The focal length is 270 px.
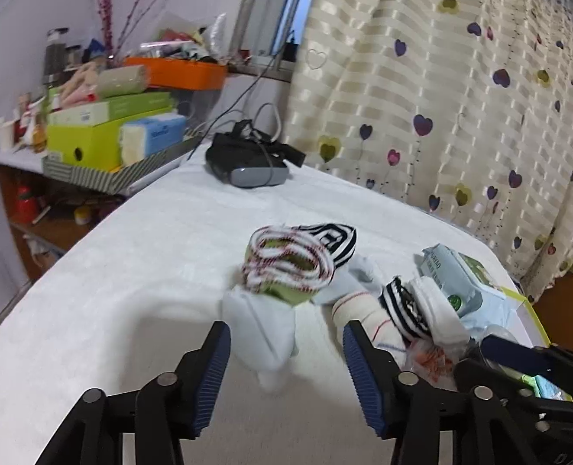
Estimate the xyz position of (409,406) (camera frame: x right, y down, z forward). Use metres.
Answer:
(0.037, 0.050, 0.060)

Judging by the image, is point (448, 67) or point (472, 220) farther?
point (472, 220)

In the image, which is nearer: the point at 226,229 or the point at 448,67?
the point at 226,229

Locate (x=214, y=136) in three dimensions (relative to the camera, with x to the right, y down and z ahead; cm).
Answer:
(-11.4, -15.5, 39.7)

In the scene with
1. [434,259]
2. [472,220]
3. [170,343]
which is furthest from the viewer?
[472,220]

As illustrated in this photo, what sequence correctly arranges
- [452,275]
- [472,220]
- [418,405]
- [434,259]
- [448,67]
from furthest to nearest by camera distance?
[472,220] > [448,67] > [434,259] > [452,275] > [418,405]

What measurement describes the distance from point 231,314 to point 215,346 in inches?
3.09

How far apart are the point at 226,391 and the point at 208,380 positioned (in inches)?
4.06

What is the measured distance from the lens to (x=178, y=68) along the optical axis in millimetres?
545

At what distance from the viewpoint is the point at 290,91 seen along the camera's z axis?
1.901ft

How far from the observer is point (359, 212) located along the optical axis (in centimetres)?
47.4

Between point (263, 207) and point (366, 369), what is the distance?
0.331 m

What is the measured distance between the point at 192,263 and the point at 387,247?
28.6 cm

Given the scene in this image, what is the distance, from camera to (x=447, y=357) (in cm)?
20.3

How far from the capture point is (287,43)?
678 millimetres

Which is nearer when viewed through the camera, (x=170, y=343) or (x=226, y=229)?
(x=170, y=343)

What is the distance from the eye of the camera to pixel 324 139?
0.679 m

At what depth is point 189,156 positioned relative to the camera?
0.519 m

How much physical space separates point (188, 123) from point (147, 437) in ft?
2.512

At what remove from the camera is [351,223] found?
42.8 centimetres

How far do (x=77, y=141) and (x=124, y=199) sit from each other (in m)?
0.142

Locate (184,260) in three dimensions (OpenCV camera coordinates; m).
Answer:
(-0.105, 0.027, 0.261)

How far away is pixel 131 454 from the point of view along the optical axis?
9.9 cm
